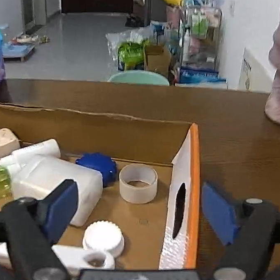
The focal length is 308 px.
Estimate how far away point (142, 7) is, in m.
3.89
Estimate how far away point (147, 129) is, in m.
0.38
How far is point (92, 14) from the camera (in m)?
4.68
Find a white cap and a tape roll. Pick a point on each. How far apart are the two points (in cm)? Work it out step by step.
White cap: at (104, 237), depth ≈ 27.8 cm
Tape roll: at (139, 182), depth ≈ 35.5 cm
Gap across the image ≈ 5.1 cm
Depth gap = 35.5 - 27.8 = 7.7 cm
Straight-line distance = sqrt(gap across the image^2 + depth gap^2) = sqrt(5.1^2 + 7.7^2) = 9.2 cm
